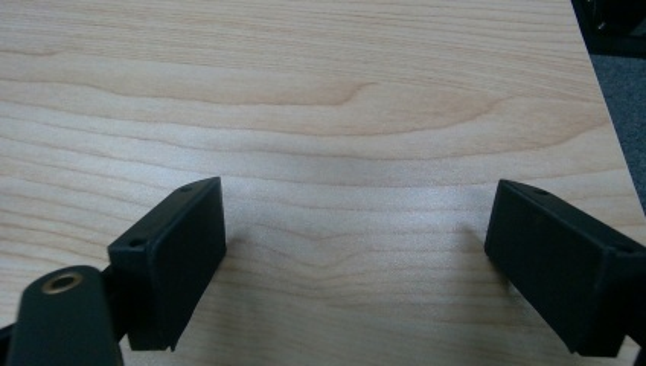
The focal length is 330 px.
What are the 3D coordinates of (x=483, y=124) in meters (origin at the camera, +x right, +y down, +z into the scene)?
(0.059, -0.021, 0.121)

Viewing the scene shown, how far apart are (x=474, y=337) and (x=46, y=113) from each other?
0.17 metres

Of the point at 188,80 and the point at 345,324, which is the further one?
the point at 188,80

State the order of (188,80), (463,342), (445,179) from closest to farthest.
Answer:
(463,342) < (445,179) < (188,80)

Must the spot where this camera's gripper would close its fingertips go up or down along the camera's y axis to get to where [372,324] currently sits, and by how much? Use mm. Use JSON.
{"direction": "down", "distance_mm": 32}

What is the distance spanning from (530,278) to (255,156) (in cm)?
8.7

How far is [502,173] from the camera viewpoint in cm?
11.1

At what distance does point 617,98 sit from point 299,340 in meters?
1.07

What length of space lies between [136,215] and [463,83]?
0.13m

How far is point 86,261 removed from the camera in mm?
99

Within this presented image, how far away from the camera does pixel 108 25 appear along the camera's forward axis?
14.8 cm

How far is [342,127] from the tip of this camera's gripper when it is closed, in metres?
0.03

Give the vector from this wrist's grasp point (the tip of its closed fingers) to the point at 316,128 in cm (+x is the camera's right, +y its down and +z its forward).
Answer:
(-1.1, -2.6, 0.8)

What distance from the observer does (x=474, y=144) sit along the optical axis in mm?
117

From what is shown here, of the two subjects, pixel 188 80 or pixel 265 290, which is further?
pixel 188 80

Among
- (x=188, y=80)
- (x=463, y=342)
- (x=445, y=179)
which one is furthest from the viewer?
(x=188, y=80)

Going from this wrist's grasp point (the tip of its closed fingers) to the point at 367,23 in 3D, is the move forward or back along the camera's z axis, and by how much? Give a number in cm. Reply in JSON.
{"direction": "forward", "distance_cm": 3.4}

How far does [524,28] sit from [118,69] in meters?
0.17

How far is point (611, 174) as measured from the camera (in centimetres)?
11.0

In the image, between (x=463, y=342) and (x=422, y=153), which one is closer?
(x=463, y=342)

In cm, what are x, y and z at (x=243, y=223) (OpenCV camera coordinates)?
(-2.5, 1.3, 10.4)

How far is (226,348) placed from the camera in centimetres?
8.8

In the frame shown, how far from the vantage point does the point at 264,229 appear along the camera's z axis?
0.338 feet

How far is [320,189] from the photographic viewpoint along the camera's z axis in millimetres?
109

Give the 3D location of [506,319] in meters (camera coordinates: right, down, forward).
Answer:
(0.051, 0.038, 0.090)

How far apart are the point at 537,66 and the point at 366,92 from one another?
2.82 inches

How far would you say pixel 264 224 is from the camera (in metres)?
0.10
